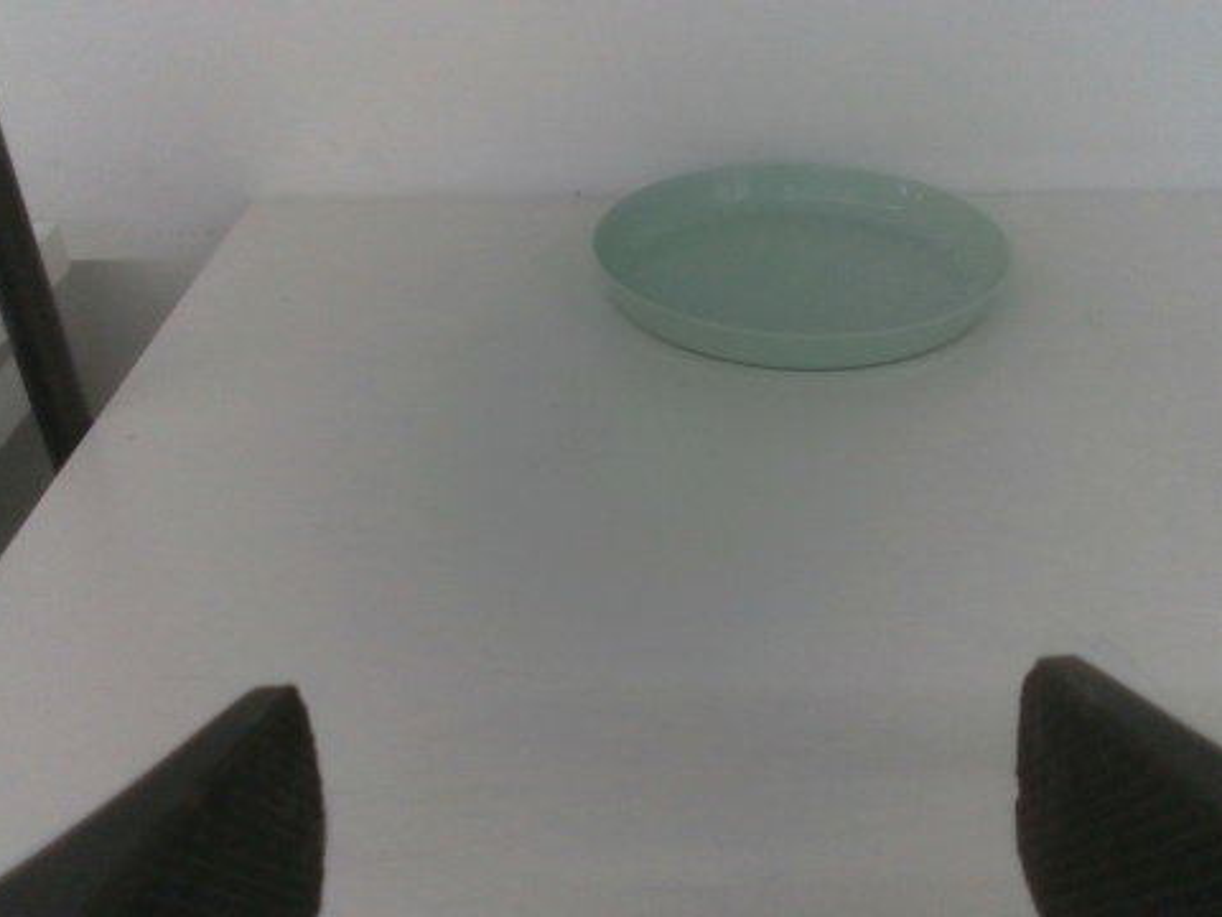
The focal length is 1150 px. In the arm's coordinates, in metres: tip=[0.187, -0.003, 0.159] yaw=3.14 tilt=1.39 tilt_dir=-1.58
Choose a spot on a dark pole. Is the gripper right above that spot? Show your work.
Dark pole: at (49, 403)
Going straight down, the gripper lands: below the picture
Gap right in the picture ≈ -0.221 m
Gap up in the picture ≈ 0.300 m
Picture right, in the arm's axes = (cos(yaw), sin(yaw)) = (cos(3.14), sin(3.14)) = (-1.000, 0.002)
Picture up, in the arm's axes = (-sin(yaw), cos(yaw)) = (-0.002, -1.000)
Move = gap right × picture right + gap up × picture up = -0.221 × (-1.000, 0.002) + 0.300 × (-0.002, -1.000) = (0.220, -0.300) m
New position = tip + move = (0.187, -0.003) + (0.220, -0.300) = (0.407, -0.303) m
Distance to move = √(0.220² + (-0.300)²) = 0.372 m
Lined up (within 0.02 m)? 0.372 ≥ 0.02, so no
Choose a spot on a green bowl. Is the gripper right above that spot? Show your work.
Green bowl: at (785, 266)
Going straight down, the gripper lands: below the picture
Gap right in the picture ≈ 0.071 m
Gap up in the picture ≈ 0.424 m
Picture right, in the arm's axes = (cos(yaw), sin(yaw)) = (cos(3.14), sin(3.14)) = (-1.000, 0.002)
Picture up, in the arm's axes = (-sin(yaw), cos(yaw)) = (-0.002, -1.000)
Move = gap right × picture right + gap up × picture up = 0.071 × (-1.000, 0.002) + 0.424 × (-0.002, -1.000) = (-0.072, -0.424) m
New position = tip + move = (0.187, -0.003) + (-0.072, -0.424) = (0.115, -0.427) m
Distance to move = √((-0.072)² + (-0.424)²) = 0.430 m
Lined up (within 0.02 m)? 0.430 ≥ 0.02, so no
